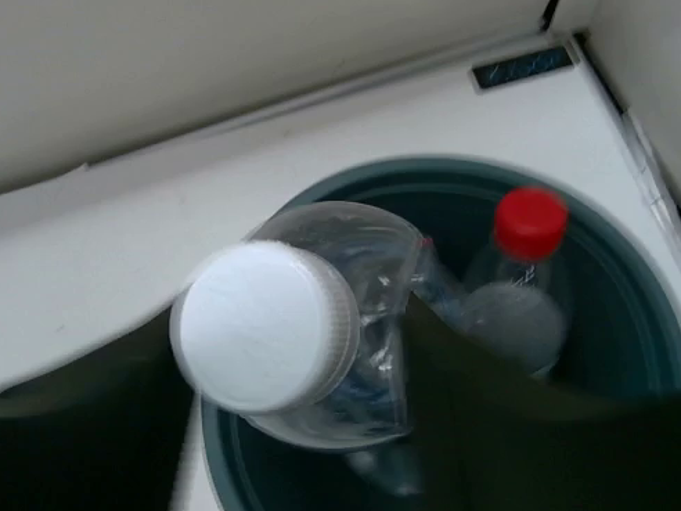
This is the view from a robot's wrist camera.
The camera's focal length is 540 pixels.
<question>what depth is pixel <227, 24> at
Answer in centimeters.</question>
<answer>48.4 centimeters</answer>
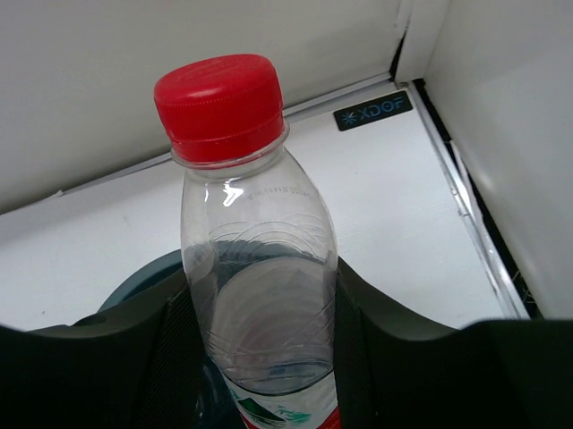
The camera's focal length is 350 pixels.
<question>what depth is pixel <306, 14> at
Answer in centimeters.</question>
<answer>38.3 centimeters</answer>
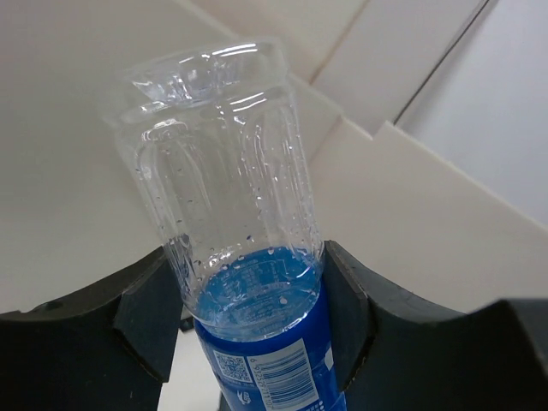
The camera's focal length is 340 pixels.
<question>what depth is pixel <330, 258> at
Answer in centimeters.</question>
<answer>11.7 centimeters</answer>
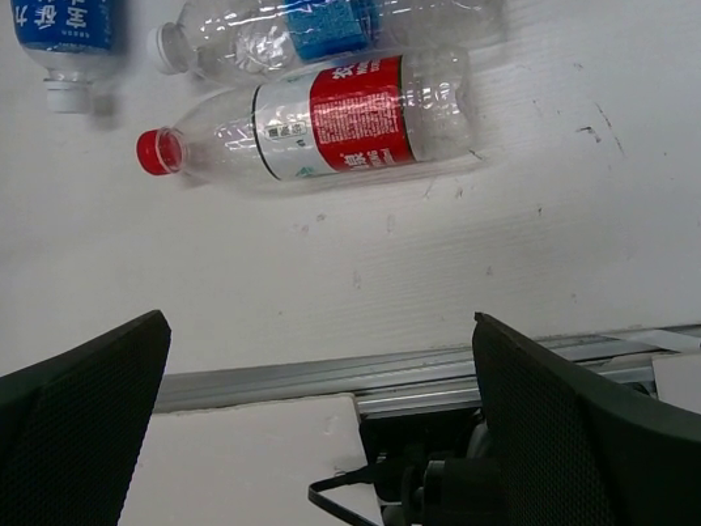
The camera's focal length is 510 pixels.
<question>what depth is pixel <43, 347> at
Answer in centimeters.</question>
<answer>46.5 centimeters</answer>
